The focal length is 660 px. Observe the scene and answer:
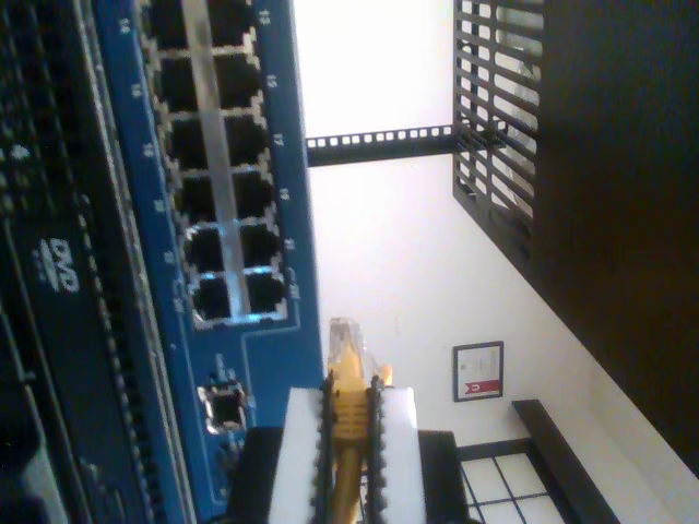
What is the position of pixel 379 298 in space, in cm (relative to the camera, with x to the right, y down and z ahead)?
(13.8, 24.5, 417.1)

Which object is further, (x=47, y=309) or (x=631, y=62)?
(x=631, y=62)

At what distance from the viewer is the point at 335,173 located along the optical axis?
12.050 ft

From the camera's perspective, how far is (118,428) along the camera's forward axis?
17.4cm

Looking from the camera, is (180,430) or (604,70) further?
(604,70)

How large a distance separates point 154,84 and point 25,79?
0.086 ft

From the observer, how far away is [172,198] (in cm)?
16.3

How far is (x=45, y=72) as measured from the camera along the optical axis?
0.453ft

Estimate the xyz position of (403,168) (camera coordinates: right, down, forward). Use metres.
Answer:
(0.257, -0.508, 3.711)

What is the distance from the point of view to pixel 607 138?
1.041 ft

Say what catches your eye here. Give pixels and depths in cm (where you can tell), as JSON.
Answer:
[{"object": "blue switch", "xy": [268, 360], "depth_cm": 18.5}, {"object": "yellow-orange cable", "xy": [347, 402]}]

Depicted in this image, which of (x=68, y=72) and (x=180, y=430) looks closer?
(x=68, y=72)

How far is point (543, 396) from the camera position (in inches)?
194.24

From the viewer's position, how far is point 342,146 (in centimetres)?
92.1

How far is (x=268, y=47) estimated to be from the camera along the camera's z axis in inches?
5.98

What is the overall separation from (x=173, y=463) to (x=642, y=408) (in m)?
0.226

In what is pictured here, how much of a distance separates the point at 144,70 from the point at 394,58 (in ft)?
8.627

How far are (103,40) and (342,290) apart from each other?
3.958 meters
